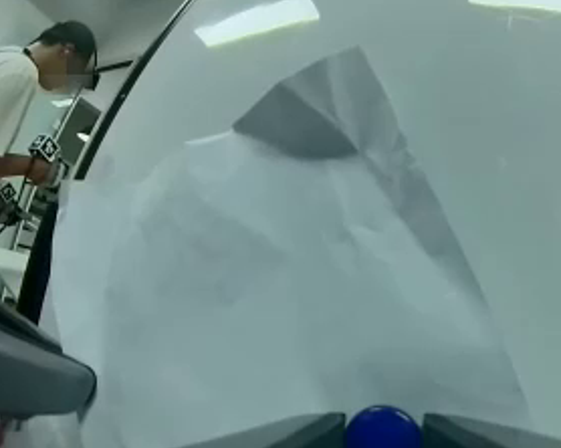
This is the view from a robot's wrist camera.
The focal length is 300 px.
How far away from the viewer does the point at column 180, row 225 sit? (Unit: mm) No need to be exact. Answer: Close to 180 mm.
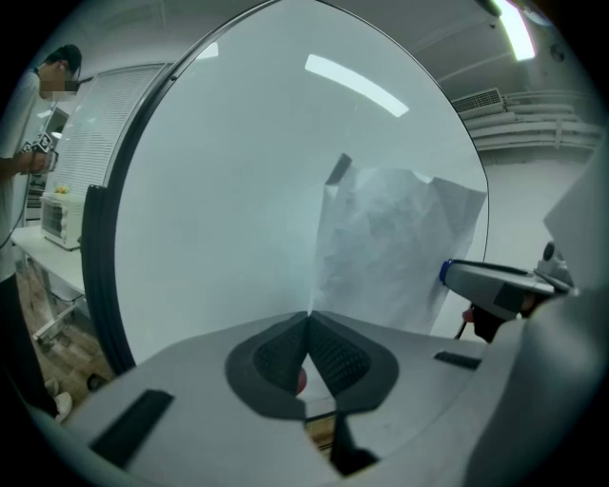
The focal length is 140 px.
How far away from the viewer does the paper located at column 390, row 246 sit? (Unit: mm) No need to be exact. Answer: Close to 138 mm.
